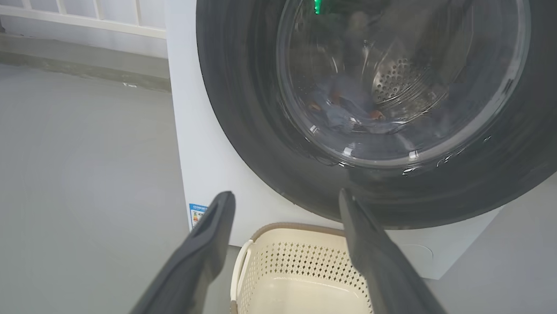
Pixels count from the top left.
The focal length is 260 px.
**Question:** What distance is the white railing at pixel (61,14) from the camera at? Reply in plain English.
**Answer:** Approximately 1285 millimetres.

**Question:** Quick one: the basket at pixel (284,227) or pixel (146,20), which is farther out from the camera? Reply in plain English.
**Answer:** Looks like pixel (146,20).

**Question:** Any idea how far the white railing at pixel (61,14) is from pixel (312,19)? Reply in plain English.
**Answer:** roughly 1531 millimetres

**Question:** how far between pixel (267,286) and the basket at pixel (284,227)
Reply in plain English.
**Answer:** Around 145 millimetres, point to point.

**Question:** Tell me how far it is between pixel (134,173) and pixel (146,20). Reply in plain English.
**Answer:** Just about 817 millimetres.

